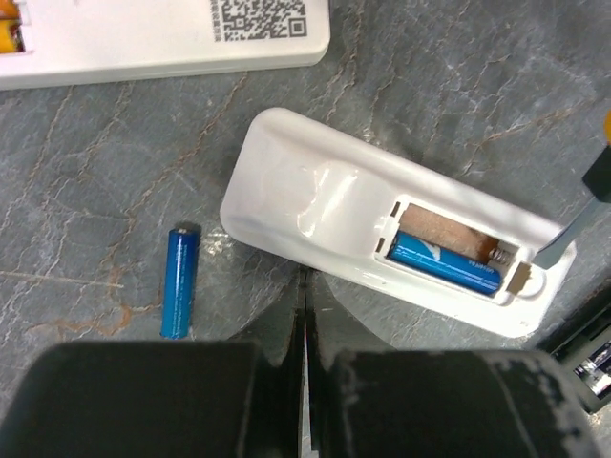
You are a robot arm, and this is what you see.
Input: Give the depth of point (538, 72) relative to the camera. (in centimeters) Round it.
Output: 14
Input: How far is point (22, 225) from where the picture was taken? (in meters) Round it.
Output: 0.14
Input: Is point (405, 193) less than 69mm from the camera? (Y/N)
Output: N
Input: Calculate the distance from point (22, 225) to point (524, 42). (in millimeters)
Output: 202
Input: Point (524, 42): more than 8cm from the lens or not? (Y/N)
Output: Y
